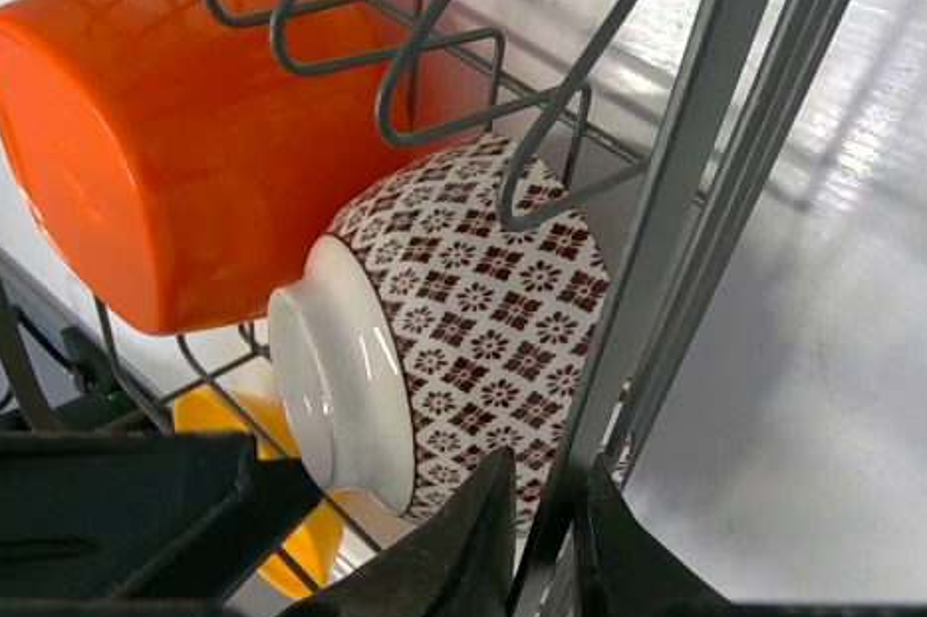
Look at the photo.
Taking x to grow rightward, would the offset dx = x_object - x_centre for the yellow bowl near 201,409 be positive or negative? -> Negative.
Is the orange bowl near 183,167 neither left of the centre nor in the exact middle of the photo? -> No.
To push the rack near 663,217 off the farther of the photo's left and right edges, which side of it do I poke, right or left? -> Right.
After spinning the image a half circle, would the rack near 663,217 lie left or right of centre? -> Left.
Does moving the yellow bowl near 201,409 to the image centre require increasing its x-coordinate? -> Yes.
